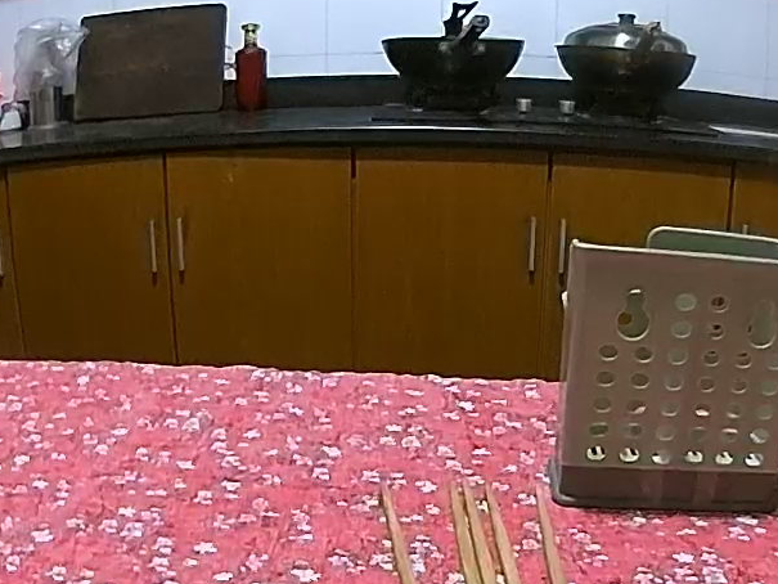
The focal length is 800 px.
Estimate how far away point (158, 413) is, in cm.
52.2
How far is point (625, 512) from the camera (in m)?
0.420
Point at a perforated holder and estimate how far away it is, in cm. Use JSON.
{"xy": [687, 338], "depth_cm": 38.4}
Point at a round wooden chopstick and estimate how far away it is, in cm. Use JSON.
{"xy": [508, 558], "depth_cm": 36.8}
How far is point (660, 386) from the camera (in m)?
0.397
